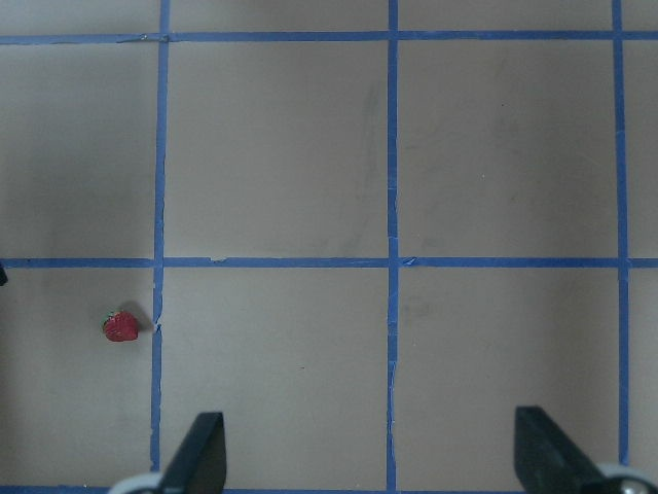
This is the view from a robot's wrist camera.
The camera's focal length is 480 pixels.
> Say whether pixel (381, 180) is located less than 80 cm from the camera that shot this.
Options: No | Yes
Yes
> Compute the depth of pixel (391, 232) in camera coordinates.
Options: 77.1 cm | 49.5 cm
49.5 cm
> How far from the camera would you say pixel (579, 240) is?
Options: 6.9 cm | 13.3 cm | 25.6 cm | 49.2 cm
49.2 cm
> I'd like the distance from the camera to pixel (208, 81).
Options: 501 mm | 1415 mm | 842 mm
501 mm
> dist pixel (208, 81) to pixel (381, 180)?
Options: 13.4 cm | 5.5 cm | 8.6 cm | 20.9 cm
20.9 cm
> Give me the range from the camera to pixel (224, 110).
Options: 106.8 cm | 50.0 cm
50.0 cm
